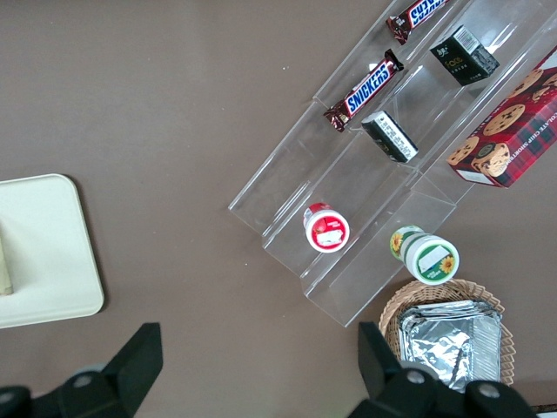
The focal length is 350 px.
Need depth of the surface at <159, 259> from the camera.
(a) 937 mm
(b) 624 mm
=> b
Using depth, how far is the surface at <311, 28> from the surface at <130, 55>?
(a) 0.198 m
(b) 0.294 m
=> b
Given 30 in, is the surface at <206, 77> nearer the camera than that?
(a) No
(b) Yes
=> b
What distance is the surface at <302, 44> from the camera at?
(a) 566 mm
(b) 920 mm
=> a
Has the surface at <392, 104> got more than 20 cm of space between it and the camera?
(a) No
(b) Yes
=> b
